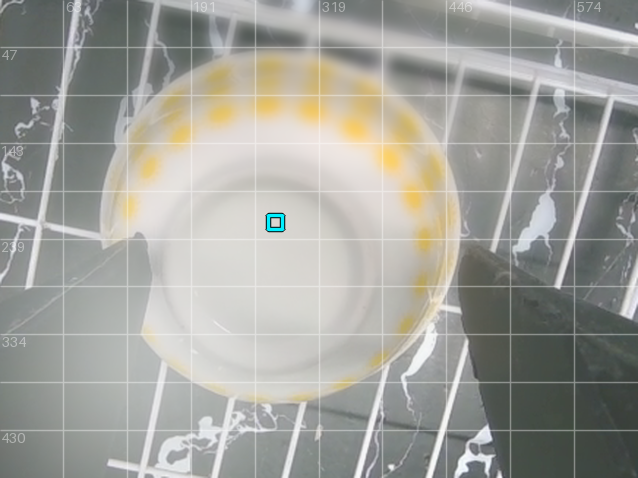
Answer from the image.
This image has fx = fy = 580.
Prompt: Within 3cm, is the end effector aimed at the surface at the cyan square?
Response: yes

